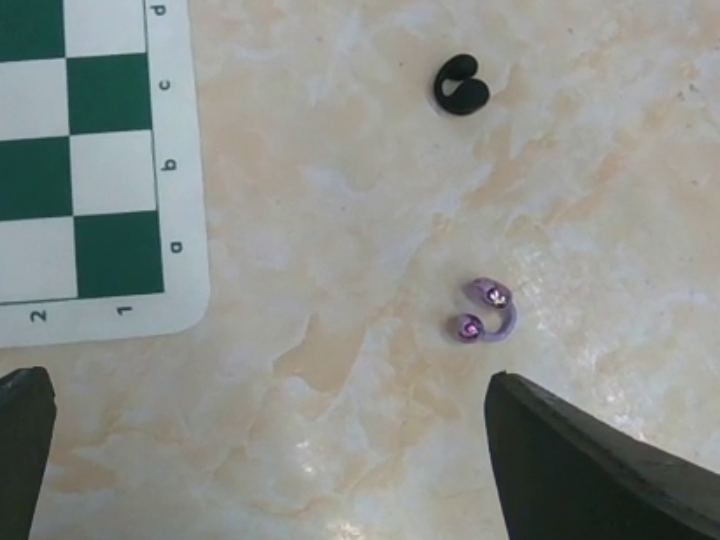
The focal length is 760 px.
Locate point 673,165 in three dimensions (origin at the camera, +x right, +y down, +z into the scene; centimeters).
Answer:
(13.9, -4.6, 36.2)

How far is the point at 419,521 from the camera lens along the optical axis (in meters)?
0.317

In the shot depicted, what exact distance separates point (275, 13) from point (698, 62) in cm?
19.6

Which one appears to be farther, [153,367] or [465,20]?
[465,20]

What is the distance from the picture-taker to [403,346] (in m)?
0.330

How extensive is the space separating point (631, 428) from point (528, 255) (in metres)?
0.085

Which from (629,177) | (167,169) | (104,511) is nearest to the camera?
(104,511)

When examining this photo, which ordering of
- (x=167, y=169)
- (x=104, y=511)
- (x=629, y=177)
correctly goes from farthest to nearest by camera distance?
(x=629, y=177) → (x=167, y=169) → (x=104, y=511)

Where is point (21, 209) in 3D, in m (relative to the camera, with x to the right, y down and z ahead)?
(-0.148, -0.027, 0.317)

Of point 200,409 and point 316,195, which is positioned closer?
point 200,409

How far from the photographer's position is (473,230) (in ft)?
1.128

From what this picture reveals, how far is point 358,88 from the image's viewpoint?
0.349 m

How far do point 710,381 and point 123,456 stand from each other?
0.253m

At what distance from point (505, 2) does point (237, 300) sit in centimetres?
18.7

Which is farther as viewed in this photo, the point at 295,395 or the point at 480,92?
the point at 480,92

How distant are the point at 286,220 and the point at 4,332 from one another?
0.429ft

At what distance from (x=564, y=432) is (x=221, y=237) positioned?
236mm

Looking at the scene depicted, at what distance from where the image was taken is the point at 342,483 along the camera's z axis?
31.5 centimetres

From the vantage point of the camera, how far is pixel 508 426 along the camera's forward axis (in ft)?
0.450

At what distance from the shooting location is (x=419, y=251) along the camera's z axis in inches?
13.33

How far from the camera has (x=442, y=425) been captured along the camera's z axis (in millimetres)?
325

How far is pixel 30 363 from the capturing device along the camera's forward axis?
1.003ft

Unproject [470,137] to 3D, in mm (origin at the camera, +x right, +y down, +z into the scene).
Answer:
(48, -59, 352)
